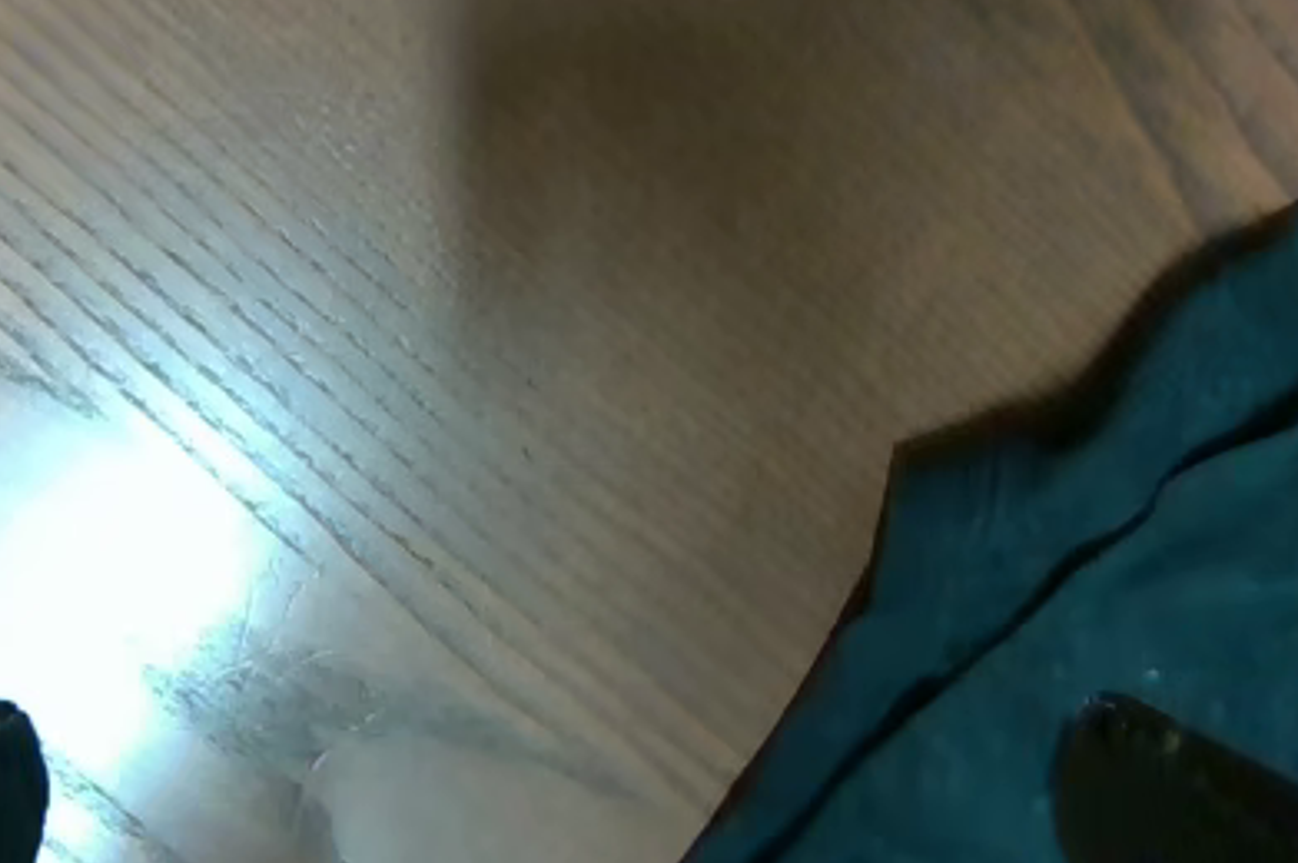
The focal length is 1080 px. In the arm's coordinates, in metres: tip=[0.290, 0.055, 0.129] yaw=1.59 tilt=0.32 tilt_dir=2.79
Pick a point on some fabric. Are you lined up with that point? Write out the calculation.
Fabric: pixel (1293, 559)
Going straight down, the gripper lands at: (472, 424)
Offset right in the picture ≈ 0.195 m
Offset up in the picture ≈ -0.036 m
Picture right, in the arm's axes = (cos(yaw), sin(yaw)) = (cos(1.59), sin(1.59)) = (-0.019, 1.000)
Picture up, in the arm's axes = (-sin(yaw), cos(yaw)) = (-1.000, -0.019)
Move = offset right × picture right + offset up × picture up = 0.195 × (-0.019, 1.000) + (-0.036) × (-1.000, -0.019) = (0.032, 0.196) m
Goal = tip + move = (0.290, 0.055) + (0.032, 0.196) = (0.322, 0.251) m
Length of the move = √(0.032² + 0.196²) = 0.199 m
Lined up (within 0.02 m)? 0.199 ≥ 0.02, so no
